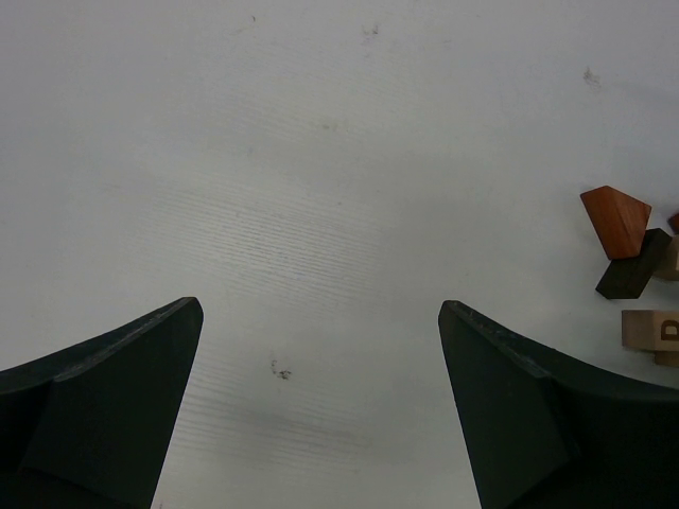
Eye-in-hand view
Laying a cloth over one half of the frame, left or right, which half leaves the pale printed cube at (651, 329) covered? right
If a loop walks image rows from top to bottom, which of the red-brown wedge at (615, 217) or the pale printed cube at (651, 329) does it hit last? the pale printed cube
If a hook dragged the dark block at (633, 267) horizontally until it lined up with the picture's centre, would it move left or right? left
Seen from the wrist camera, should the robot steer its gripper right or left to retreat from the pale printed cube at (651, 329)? left
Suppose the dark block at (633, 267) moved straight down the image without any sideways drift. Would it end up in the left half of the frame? no
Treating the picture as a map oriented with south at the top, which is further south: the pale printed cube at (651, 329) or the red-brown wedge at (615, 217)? the red-brown wedge
